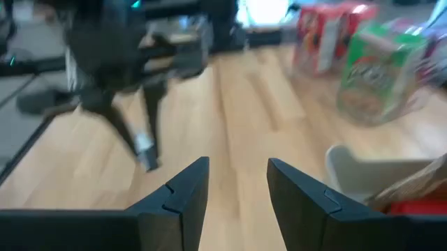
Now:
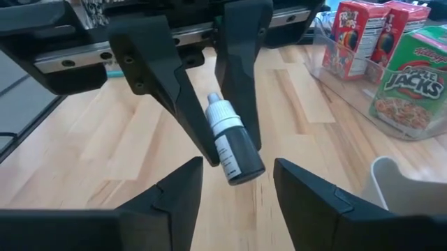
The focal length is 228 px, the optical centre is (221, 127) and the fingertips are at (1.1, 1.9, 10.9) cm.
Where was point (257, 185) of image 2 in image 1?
[239, 181]
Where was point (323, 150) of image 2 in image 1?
[296, 143]
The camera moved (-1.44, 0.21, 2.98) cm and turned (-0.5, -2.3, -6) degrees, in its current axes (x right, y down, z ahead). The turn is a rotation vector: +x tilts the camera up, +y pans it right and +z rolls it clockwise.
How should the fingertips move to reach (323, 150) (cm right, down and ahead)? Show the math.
In image 1: (296, 143)
Lens distortion: small
With the camera's turn undone = (296, 143) rotated by (0.5, 2.3, 6) degrees = (304, 150)
Parallax in x = 304 - 323 = -19 px
Pixels from centre = 304 - 221 = 83 px
Depth = (focal length · move right - pixels from centre · move ahead) / parallax = (228 · (-1.44) - 83 · 2.98) / (-19) = (-328.32 - 247.34) / (-19) = -575.66 / (-19) = 30.3 cm
Right of the camera ≈ 13.7 cm
Down from the camera ≈ 3.1 cm
From the fingertips = (right, down, depth) - fingertips = (13.7, 3.1, 30.3) - (1.1, 1.9, 10.9) = (12.6, 1.2, 19.4) cm
If I closed now, would that point be between the fingertips? no
